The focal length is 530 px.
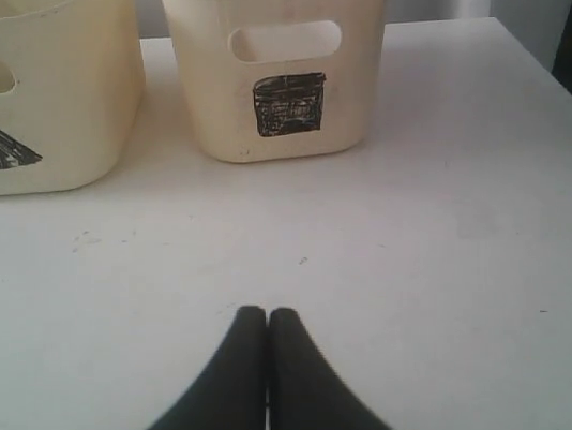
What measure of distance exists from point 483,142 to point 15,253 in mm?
415

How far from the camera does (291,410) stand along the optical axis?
77mm

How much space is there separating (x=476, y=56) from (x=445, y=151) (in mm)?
233

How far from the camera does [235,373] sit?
86mm

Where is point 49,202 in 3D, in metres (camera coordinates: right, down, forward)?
(-0.202, -0.011, 0.447)

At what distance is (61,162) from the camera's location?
43.1cm

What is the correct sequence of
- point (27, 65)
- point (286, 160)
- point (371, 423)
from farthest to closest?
1. point (286, 160)
2. point (27, 65)
3. point (371, 423)

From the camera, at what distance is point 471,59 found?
649 millimetres

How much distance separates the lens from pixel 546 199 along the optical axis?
0.431 metres

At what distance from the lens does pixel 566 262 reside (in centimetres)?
37.6

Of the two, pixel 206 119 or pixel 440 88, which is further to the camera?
pixel 440 88

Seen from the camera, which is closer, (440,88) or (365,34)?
(365,34)

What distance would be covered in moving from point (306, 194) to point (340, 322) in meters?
0.138

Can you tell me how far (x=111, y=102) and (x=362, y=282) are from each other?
25.7 cm

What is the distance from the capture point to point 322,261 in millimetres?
381

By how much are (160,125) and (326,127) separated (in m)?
0.190

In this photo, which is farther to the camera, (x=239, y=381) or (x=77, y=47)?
(x=77, y=47)

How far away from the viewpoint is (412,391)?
0.299 metres

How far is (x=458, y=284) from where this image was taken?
360 millimetres

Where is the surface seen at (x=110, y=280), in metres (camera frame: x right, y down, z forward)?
(-0.124, 0.046, 0.371)

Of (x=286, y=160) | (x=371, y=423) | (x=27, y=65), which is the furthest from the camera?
(x=286, y=160)

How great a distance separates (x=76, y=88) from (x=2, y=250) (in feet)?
0.446

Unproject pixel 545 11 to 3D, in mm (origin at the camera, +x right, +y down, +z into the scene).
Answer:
(347, -273, 722)
